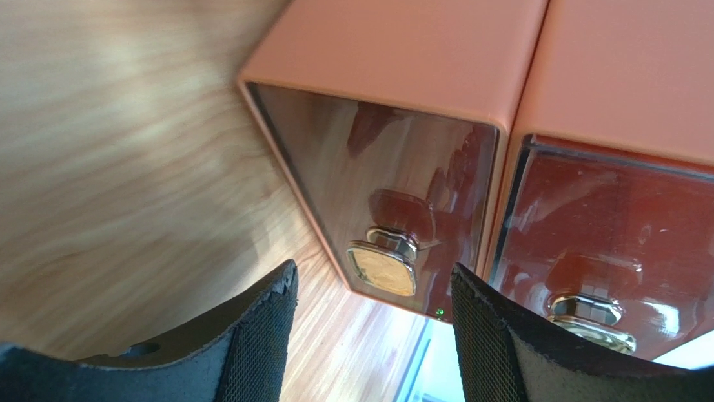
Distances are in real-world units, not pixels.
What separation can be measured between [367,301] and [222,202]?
0.663 ft

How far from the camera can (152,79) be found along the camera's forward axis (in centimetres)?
9.5

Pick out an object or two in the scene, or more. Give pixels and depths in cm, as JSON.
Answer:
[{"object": "gold drawer knob", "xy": [384, 267], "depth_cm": 16.4}]

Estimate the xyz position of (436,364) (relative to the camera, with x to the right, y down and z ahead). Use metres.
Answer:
(0.160, 0.327, 0.819)

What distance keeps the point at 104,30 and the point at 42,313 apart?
56 millimetres

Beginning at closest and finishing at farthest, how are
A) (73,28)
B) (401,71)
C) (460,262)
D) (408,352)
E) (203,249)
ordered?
1. (73,28)
2. (401,71)
3. (203,249)
4. (460,262)
5. (408,352)

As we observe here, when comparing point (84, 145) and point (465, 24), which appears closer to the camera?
point (84, 145)

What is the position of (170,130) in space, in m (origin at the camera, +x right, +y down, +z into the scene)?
(-0.045, -0.017, 0.103)

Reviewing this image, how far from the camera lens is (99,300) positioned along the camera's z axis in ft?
0.312

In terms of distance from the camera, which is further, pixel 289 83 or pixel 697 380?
pixel 289 83

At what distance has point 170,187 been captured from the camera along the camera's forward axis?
0.352ft

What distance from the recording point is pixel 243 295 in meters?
0.109

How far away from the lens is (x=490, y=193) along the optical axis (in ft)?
0.366

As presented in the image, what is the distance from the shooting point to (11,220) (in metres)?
0.075

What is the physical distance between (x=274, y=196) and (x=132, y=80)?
0.070 meters

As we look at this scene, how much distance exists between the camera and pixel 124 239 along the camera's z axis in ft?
0.322

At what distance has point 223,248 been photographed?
133 millimetres

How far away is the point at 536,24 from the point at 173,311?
12.3cm
